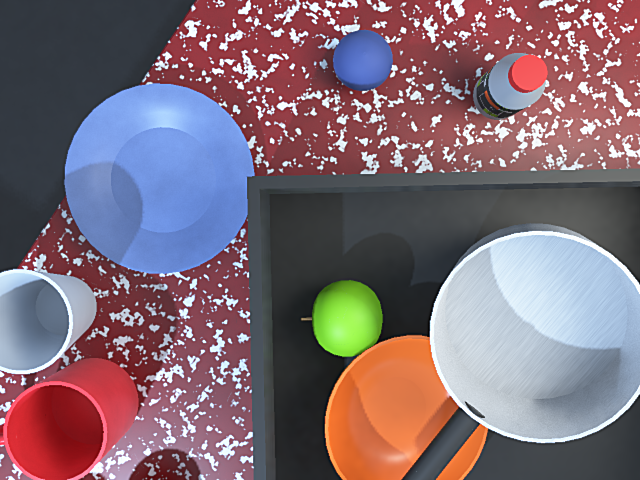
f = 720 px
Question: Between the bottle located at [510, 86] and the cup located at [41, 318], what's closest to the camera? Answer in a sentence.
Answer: In the comparison between the bottle located at [510, 86] and the cup located at [41, 318], the closer to the camera is the bottle.

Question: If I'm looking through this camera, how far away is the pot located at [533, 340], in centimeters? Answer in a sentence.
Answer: From where the picture was taken, the pot located at [533, 340] is about 65.9 centimetres away.

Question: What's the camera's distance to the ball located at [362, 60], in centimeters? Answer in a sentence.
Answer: The scene depth at the ball located at [362, 60] is 66.5 centimetres.

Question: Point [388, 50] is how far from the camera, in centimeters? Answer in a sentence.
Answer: As far as I can tell, point [388, 50] is 67.7 centimetres from the camera.

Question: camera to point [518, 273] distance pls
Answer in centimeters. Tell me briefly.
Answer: The picture puts point [518, 273] at a depth of 65.5 centimetres.

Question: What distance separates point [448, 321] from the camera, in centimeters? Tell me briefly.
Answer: In camera coordinates, point [448, 321] has a depth of 67.6 centimetres.

